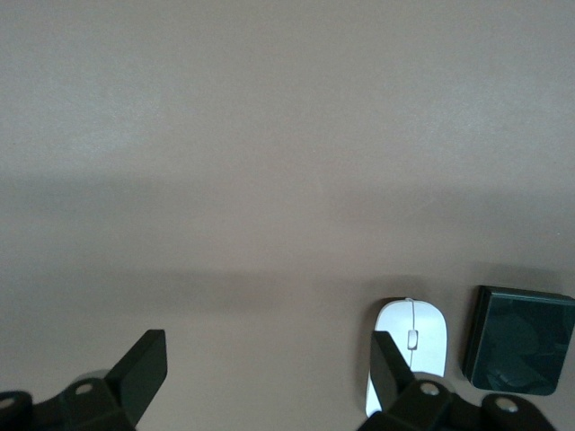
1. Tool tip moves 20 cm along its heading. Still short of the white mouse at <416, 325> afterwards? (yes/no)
No.
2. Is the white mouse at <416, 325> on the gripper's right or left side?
Right.
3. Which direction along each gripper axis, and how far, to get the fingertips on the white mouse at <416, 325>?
Right: 10.6 cm, down: 2.7 cm and forward: 9.6 cm.
